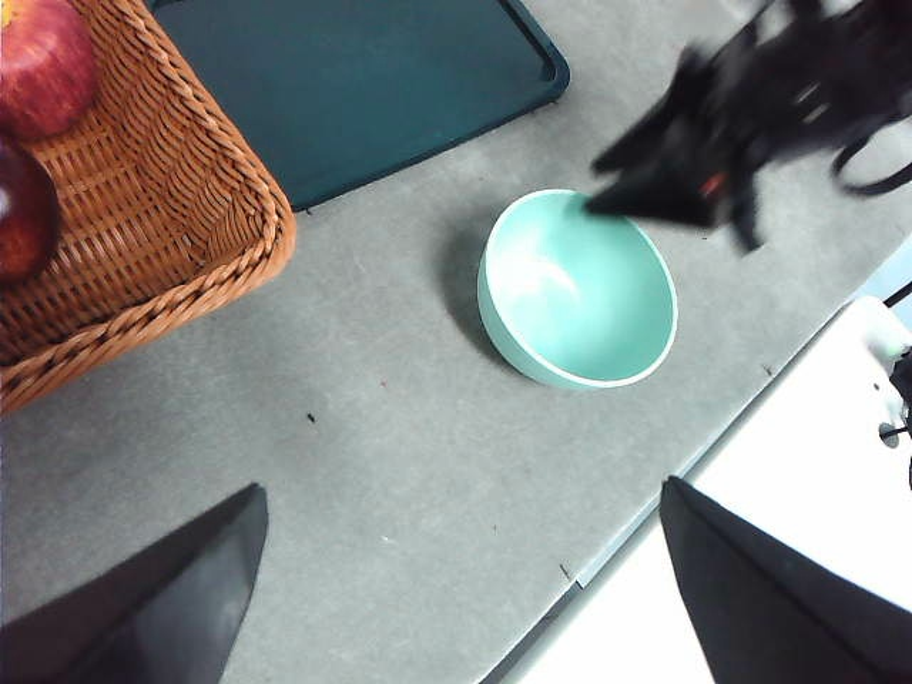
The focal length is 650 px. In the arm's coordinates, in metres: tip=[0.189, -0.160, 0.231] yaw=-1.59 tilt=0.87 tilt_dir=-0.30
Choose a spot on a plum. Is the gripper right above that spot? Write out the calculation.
Plum: pixel (24, 213)
Going straight down, the gripper lands at: (329, 601)
Gap right in the image ≈ -0.144 m
Gap up in the image ≈ 0.134 m
Image right, in the arm's axes = (cos(yaw), sin(yaw)) = (cos(-1.59), sin(-1.59)) = (-0.019, -1.000)
Image up, in the arm's axes = (-sin(yaw), cos(yaw)) = (1.000, -0.019)
Move = gap right × image right + gap up × image up = -0.144 × (-0.019, -1.000) + 0.134 × (1.000, -0.019) = (0.137, 0.141) m
Target = tip + move = (0.189, -0.160) + (0.137, 0.141) = (0.326, -0.019) m
Distance to move = √(0.137² + 0.141²) = 0.197 m
Lined up (within 0.02 m)? 0.197 ≥ 0.02, so no
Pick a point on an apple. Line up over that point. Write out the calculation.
Apple: pixel (46, 63)
Going straight down, the gripper lands at: (329, 601)
Gap right in the image ≈ -0.151 m
Gap up in the image ≈ 0.202 m
Image right, in the arm's axes = (cos(yaw), sin(yaw)) = (cos(-1.59), sin(-1.59)) = (-0.019, -1.000)
Image up, in the arm's axes = (-sin(yaw), cos(yaw)) = (1.000, -0.019)
Move = gap right × image right + gap up × image up = -0.151 × (-0.019, -1.000) + 0.202 × (1.000, -0.019) = (0.205, 0.147) m
Target = tip + move = (0.189, -0.160) + (0.205, 0.147) = (0.394, -0.013) m
Distance to move = √(0.205² + 0.147²) = 0.252 m
Lined up before the move (within 0.02 m)? 0.252 ≥ 0.02, so no
